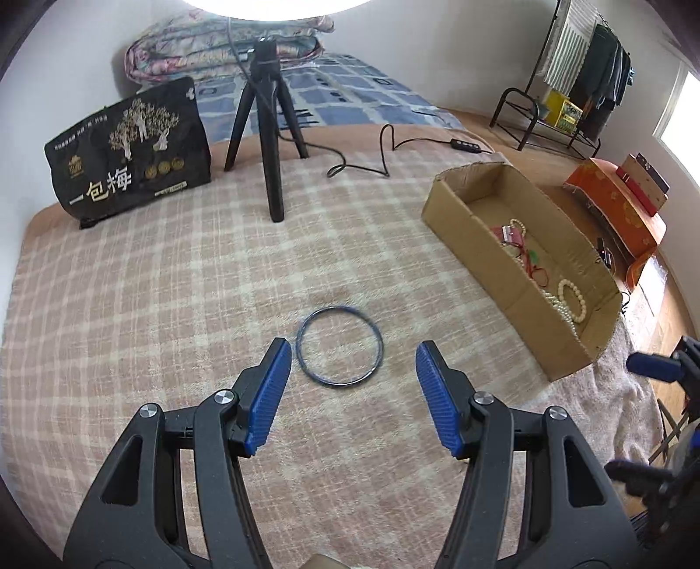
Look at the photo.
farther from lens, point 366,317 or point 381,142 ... Point 381,142
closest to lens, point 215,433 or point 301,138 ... Point 215,433
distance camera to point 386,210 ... 314 millimetres
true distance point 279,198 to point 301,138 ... 109 millimetres
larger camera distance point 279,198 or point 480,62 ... Point 480,62
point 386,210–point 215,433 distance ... 294 millimetres
